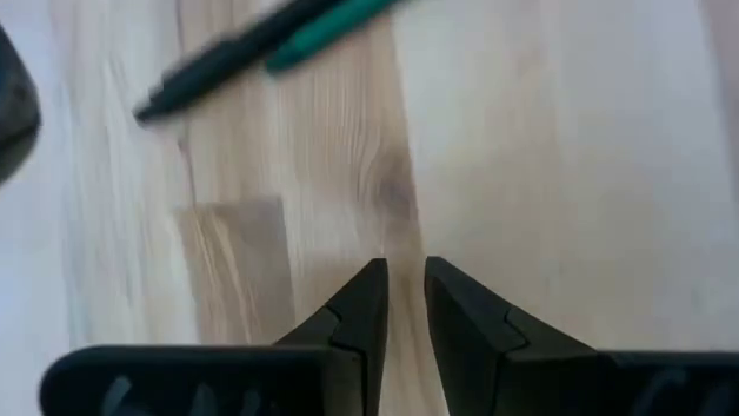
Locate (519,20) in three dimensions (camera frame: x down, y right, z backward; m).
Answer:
(-0.057, 0.046, -0.116)

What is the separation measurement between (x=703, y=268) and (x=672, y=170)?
0.03 metres

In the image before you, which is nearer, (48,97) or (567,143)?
(567,143)

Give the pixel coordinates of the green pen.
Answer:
(328, 26)

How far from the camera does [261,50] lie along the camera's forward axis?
0.13 m

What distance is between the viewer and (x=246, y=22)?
0.434ft

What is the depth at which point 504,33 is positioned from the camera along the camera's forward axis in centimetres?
11.7

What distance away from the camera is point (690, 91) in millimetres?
107

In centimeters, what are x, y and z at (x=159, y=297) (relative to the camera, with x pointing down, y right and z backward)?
(3.1, -7.3, -13.2)

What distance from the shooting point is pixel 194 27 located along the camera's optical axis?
136mm

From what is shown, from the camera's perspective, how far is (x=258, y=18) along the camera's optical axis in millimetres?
132

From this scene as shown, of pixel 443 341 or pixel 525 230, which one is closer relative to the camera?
pixel 443 341

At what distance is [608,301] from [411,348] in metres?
0.06

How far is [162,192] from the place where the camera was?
0.439ft

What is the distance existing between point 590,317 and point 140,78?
169 millimetres

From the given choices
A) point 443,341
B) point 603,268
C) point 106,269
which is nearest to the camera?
point 443,341

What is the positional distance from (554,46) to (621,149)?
36 mm

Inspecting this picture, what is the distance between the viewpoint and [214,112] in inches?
5.20
